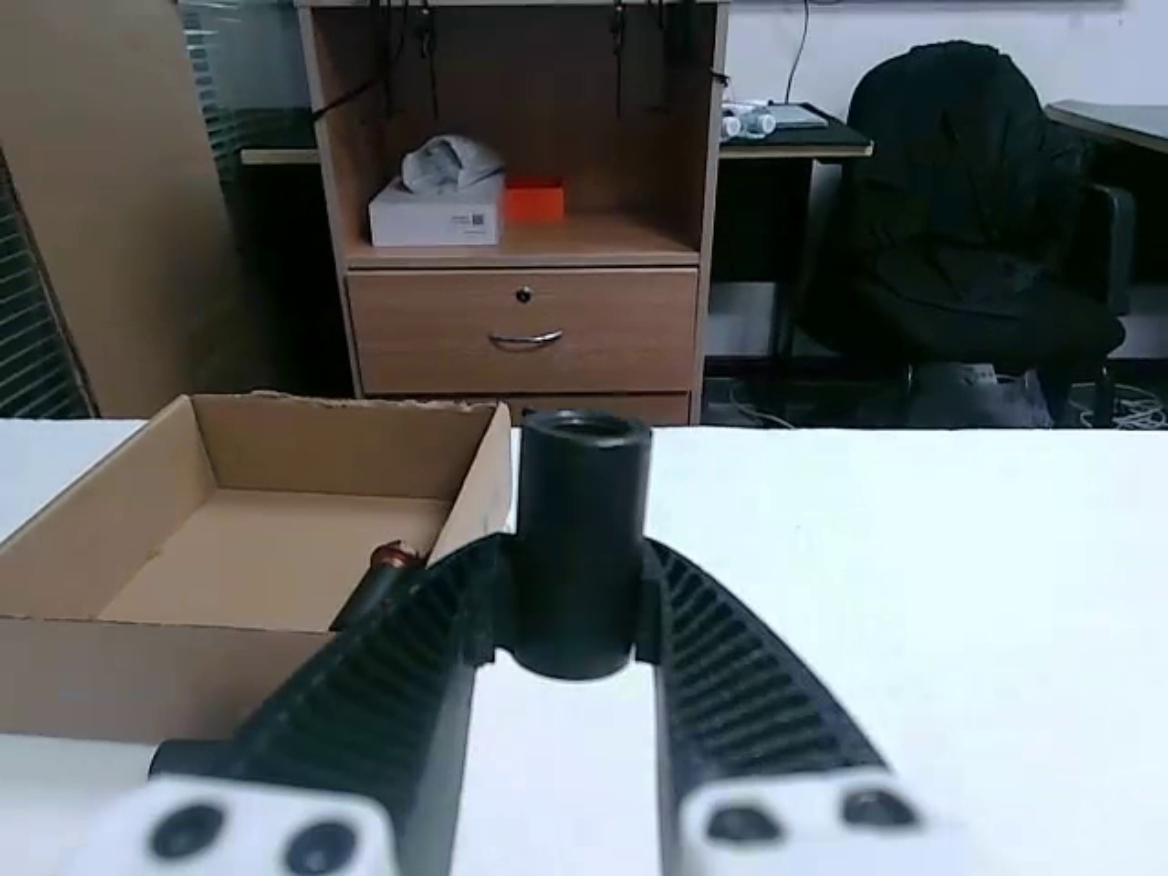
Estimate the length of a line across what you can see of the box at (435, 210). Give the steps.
Actual size ≈ 18.4 cm
Opposite edges: (369, 213), (499, 208)
Size in pixels = √((499 - 369)² + (213 - 208)²) = 130 px
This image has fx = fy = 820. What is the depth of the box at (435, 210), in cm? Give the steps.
Depth = focal length · actual size / size in pixels = 820 · 18.4 / 130 = 116.1 cm
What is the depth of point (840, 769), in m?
0.082
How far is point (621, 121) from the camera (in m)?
1.292
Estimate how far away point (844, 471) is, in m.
0.421
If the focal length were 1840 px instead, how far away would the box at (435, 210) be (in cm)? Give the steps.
Depth = focal length · actual size / size in pixels = 1840 · 18.4 / 130 = 260.4 cm
